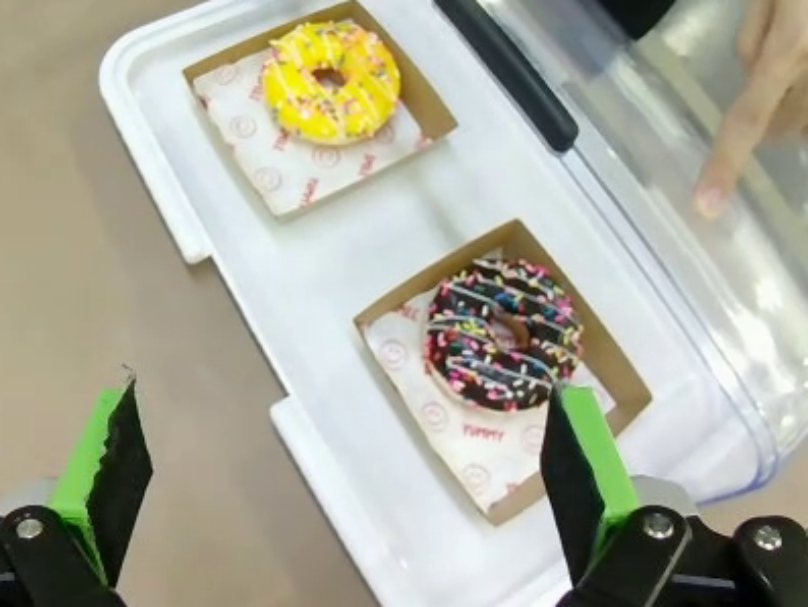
1. Farther one, the yellow sprinkled donut at (330, 72) or the cardboard box at (487, 449)?
[A] the yellow sprinkled donut
[B] the cardboard box
A
2. How far is the cardboard tray at (511, 239) from me, looking through this camera?
[A] 82.9 centimetres
[B] 45.6 centimetres
B
3. To grasp the yellow sprinkled donut at (330, 72), what opening width is needed?
[A] 5.9 centimetres
[B] 9.2 centimetres
B
4. What distance is there between the cardboard tray at (511, 239) and the yellow sprinkled donut at (330, 72)?
[A] 96.3 centimetres
[B] 16.6 centimetres
[C] 53.6 centimetres
[D] 29.8 centimetres
B
